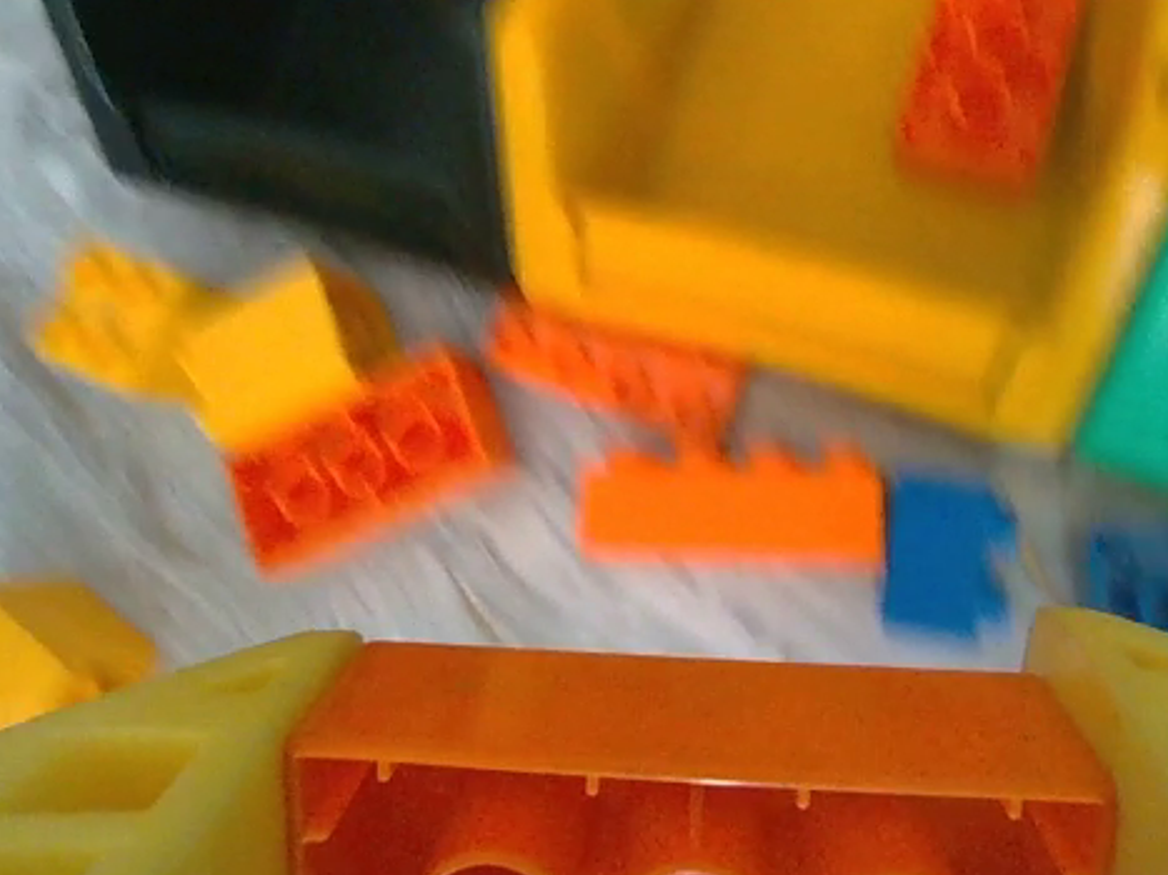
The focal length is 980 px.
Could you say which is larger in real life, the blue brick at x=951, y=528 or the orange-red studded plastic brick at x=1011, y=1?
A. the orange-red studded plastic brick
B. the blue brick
A
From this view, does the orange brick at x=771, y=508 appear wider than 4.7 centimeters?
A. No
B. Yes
A
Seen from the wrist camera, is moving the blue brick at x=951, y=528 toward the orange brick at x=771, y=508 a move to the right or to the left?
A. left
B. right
A
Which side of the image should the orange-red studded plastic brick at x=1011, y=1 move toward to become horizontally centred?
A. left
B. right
A
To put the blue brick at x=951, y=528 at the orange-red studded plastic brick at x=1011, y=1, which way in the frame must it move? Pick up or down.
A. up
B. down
A
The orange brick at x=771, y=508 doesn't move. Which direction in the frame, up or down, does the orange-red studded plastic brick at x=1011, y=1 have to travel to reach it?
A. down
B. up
A
